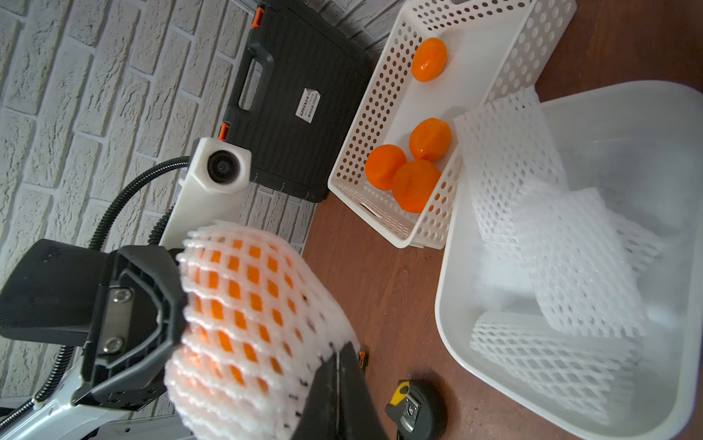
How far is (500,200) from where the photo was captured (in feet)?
0.81

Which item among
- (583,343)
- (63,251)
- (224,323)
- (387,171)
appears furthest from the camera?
(387,171)

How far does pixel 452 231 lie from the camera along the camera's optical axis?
0.27 metres

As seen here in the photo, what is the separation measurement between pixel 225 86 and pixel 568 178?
671mm

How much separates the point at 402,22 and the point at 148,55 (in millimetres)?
519

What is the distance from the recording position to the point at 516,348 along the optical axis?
213mm

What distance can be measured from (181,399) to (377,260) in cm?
37.5

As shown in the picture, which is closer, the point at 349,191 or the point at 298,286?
the point at 298,286

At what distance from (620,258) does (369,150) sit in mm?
387

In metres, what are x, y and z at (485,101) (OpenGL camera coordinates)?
(0.153, 0.111, -0.257)

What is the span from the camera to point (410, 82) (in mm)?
472

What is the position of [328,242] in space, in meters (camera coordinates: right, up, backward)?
(-0.026, -0.059, -0.585)

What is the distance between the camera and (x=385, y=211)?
1.441 ft

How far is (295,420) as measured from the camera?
79 millimetres

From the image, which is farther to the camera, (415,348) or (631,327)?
(415,348)

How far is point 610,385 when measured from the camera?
167 mm

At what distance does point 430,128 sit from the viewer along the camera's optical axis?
0.36 meters
